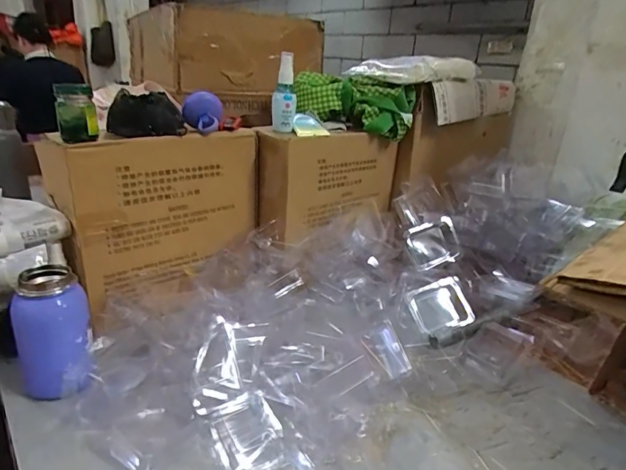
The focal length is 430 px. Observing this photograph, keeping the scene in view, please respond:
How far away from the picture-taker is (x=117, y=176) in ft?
1.856

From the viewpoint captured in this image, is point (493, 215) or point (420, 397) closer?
point (420, 397)

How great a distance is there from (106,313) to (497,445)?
0.517 metres

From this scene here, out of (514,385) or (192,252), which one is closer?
(514,385)

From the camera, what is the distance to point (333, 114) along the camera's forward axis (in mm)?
815

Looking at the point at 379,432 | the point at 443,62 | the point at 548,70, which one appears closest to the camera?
the point at 379,432

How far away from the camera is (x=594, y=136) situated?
892mm

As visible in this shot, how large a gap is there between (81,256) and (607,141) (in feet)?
3.212

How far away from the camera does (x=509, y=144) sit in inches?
40.63

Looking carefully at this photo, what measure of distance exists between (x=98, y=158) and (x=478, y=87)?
2.375ft

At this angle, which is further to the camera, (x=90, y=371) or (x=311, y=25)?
(x=311, y=25)

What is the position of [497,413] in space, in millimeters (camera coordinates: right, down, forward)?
(225, 217, 527)

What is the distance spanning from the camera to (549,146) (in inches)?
38.02

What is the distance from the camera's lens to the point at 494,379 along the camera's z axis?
580 millimetres

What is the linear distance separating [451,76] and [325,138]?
0.295 m

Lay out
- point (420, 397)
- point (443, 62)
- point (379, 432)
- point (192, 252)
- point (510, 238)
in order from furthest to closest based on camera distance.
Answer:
1. point (510, 238)
2. point (443, 62)
3. point (192, 252)
4. point (420, 397)
5. point (379, 432)

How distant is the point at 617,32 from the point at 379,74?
1.657ft

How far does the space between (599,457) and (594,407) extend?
8.9 cm

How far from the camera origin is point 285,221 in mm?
712

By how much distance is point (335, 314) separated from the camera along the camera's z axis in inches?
25.42

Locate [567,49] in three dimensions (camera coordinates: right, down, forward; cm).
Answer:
(53.5, -38.9, 91.1)

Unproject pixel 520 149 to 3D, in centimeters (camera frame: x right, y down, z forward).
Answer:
(48.9, -20.2, 101.9)

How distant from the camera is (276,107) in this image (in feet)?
2.264
